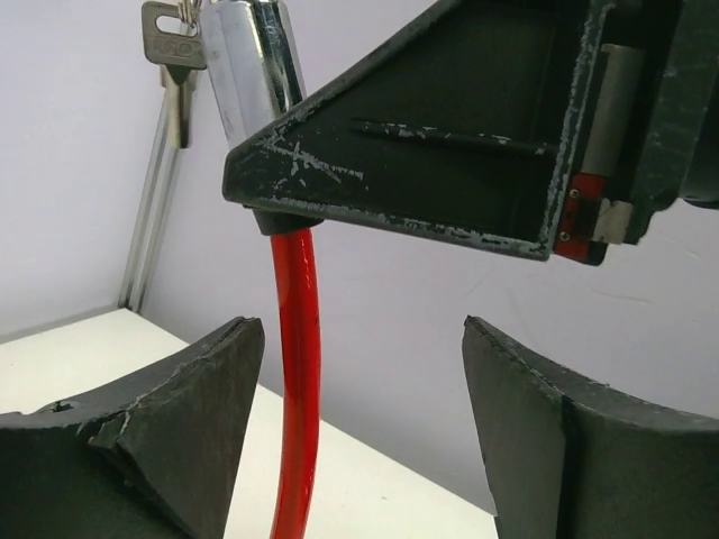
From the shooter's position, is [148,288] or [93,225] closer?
[93,225]

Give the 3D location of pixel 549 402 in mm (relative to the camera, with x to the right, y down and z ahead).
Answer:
(34, 23, 79)

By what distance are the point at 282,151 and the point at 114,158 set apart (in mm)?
571

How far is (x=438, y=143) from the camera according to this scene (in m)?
0.101

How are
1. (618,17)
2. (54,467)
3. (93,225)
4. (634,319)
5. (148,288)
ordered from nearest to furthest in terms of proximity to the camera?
(54,467) < (618,17) < (634,319) < (93,225) < (148,288)

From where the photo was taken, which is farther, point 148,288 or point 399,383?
point 148,288

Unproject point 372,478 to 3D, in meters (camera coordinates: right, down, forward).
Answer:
(0.015, 0.241, 0.516)

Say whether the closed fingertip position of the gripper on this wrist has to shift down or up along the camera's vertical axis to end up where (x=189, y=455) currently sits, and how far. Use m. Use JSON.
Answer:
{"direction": "down", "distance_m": 0.019}

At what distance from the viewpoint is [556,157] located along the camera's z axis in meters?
0.093

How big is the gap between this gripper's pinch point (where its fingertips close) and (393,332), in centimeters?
44.1

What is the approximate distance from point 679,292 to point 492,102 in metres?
0.492

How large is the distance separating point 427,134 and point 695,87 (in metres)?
0.053

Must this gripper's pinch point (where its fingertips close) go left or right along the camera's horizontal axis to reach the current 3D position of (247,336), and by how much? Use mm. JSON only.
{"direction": "left", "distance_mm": 34}

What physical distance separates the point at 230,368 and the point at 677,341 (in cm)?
53.1

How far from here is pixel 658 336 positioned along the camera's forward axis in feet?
1.592

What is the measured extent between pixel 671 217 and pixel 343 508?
0.464 m

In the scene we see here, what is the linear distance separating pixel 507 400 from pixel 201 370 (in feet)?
0.228

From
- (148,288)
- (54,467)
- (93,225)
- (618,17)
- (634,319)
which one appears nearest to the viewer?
(54,467)

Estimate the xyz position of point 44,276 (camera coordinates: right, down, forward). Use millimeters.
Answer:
(-402, 4, 555)

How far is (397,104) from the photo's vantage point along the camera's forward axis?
0.335ft

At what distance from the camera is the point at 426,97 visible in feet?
0.331

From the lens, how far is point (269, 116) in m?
0.110

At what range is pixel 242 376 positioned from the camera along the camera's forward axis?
128mm

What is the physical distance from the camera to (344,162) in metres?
0.106

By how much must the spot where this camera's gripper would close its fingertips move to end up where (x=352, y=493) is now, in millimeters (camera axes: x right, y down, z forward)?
(-9, 224, 334)

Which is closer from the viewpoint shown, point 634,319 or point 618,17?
point 618,17

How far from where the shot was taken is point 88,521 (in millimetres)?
63
